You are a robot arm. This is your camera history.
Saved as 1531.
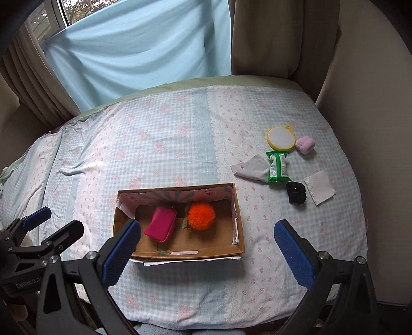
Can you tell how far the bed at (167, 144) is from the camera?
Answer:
56.3 centimetres
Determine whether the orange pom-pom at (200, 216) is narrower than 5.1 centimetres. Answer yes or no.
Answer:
no
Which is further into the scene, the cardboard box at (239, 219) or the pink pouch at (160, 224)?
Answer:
the pink pouch
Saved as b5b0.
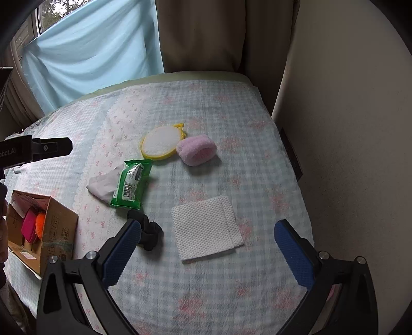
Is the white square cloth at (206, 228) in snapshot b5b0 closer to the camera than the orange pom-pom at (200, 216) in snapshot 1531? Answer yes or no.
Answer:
yes
